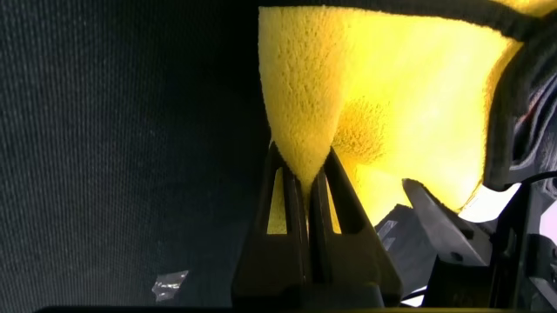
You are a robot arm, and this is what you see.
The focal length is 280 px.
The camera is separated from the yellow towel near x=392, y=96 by 0.134 metres.
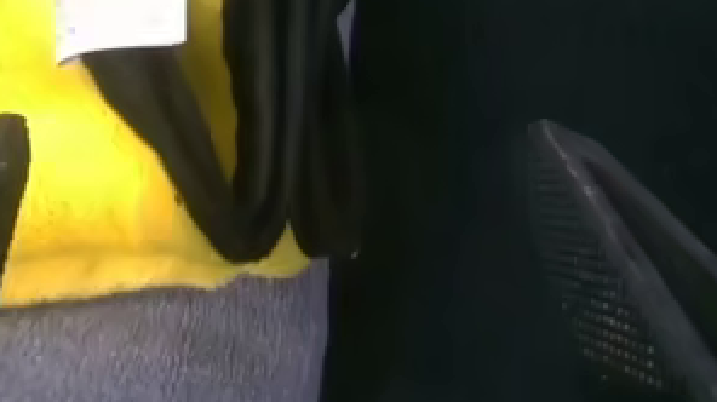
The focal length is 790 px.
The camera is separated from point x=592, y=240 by 0.107 metres.
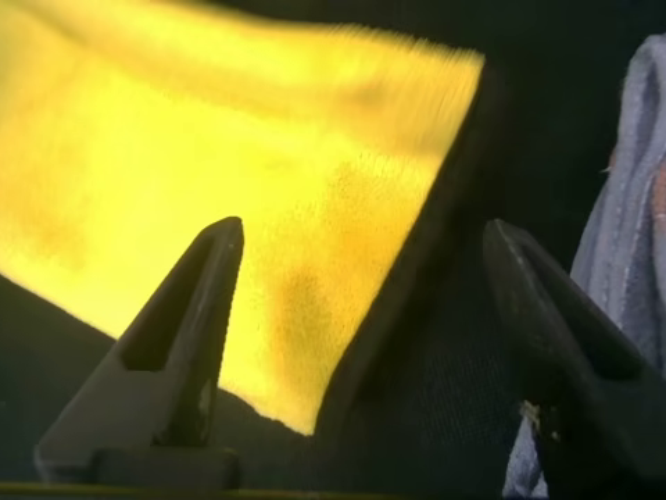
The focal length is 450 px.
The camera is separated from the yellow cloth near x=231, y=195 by 0.189 metres.
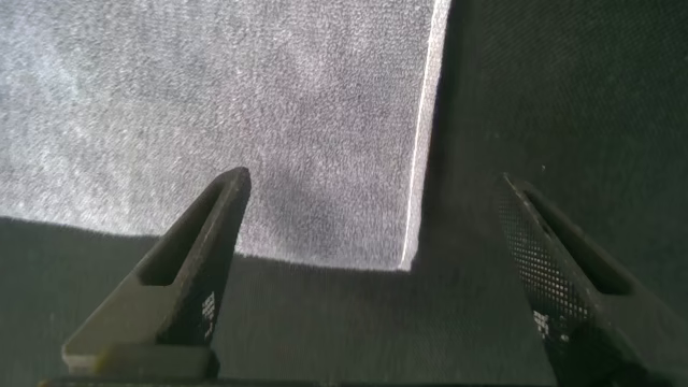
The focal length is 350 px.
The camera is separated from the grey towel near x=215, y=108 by 0.156 metres.
